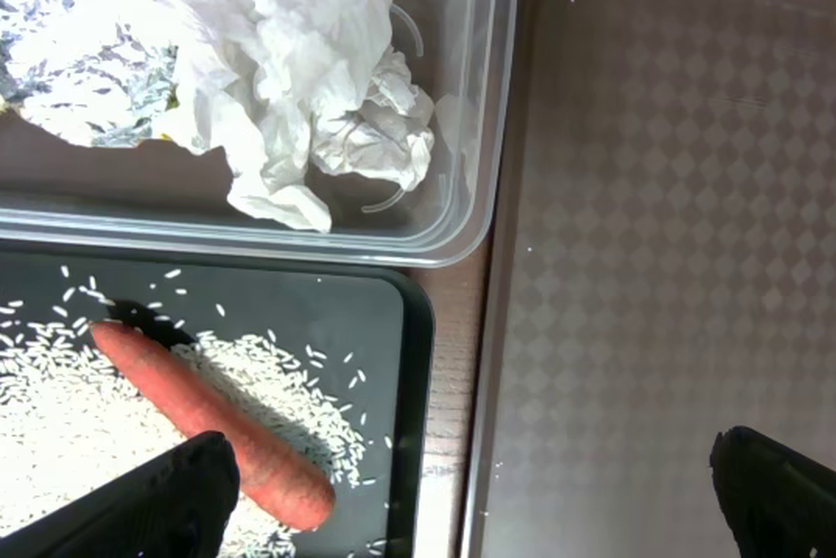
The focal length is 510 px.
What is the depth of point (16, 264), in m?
0.22
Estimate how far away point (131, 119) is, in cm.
18.5
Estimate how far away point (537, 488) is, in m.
0.28
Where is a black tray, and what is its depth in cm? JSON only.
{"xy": [347, 309], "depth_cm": 24.8}
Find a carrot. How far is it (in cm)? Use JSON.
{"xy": [285, 482], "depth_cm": 22.6}
